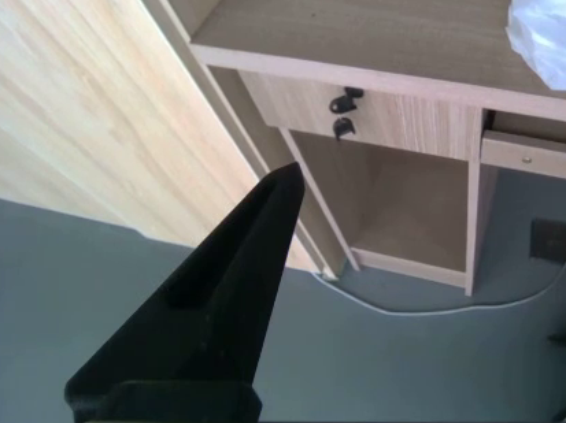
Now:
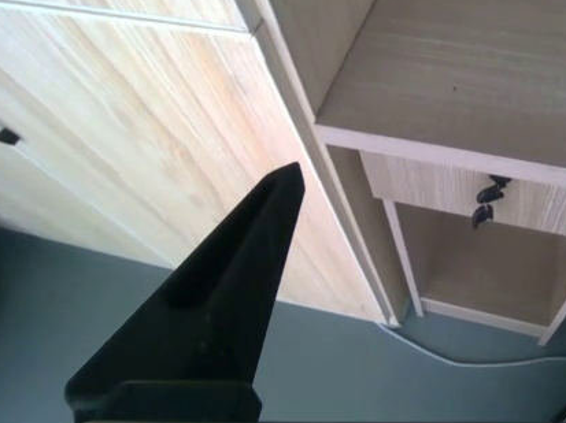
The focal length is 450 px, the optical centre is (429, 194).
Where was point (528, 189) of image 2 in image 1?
[380, 103]
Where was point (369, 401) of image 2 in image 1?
[304, 346]
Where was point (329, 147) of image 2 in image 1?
[211, 68]
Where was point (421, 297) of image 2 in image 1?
[351, 247]
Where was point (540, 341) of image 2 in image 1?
[466, 291]
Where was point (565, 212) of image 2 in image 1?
[418, 127]
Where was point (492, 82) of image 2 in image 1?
[346, 10]
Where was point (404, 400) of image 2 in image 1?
[337, 345]
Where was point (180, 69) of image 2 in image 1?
out of view
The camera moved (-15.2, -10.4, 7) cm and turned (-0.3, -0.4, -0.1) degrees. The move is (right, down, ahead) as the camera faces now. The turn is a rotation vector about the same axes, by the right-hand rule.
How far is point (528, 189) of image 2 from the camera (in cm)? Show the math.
In image 1: (380, 103)
Lens distortion: small
Corrected for the turn = (380, 103) rotated by (0.3, 0.4, 0.1) degrees = (383, 101)
Parallax in x = 383 - 528 = -145 px
Pixels from centre = 383 - 429 = -46 px
Depth = (focal length * move right - pixels from centre * move ahead) / parallax = (450 * (-15.2) - (-46) * 7) / (-145) = (-6840 - (-322)) / (-145) = -6518 / (-145) = 45.0 cm
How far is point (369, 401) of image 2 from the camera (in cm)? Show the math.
In image 1: (304, 346)
Lens distortion: small
Corrected for the turn = (304, 346) rotated by (0.3, 0.4, 0.1) degrees = (307, 343)
Parallax in x = 307 - 369 = -62 px
Pixels from centre = 307 - 429 = -122 px
Depth = (focal length * move right - pixels from centre * move ahead) / parallax = (450 * (-15.2) - (-122) * 7) / (-62) = (-6840 - (-854)) / (-62) = -5986 / (-62) = 96.5 cm
